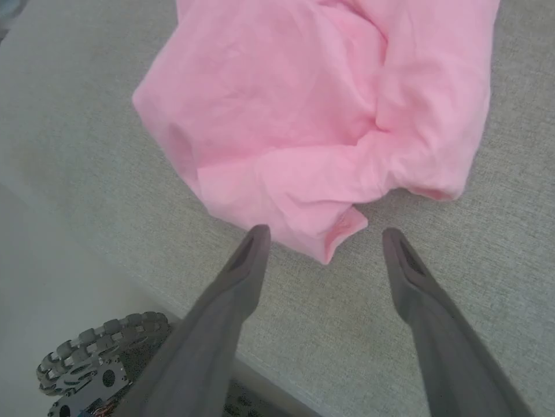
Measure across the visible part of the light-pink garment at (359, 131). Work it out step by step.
Physical span: about 16.2 cm
Opposite edges: (150, 131), (481, 131)
Span in the image = 481 - 150 = 331 px
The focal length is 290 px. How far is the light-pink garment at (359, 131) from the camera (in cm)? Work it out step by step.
Depth = focal length * physical span / span in the image = 290 * 16.2 / 331 = 14.2 cm
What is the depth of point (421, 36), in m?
0.11
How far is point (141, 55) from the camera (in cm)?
24.5
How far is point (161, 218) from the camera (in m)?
0.22
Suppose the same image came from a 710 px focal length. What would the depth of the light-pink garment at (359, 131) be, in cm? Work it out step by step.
Depth = focal length * physical span / span in the image = 710 * 16.2 / 331 = 34.7 cm
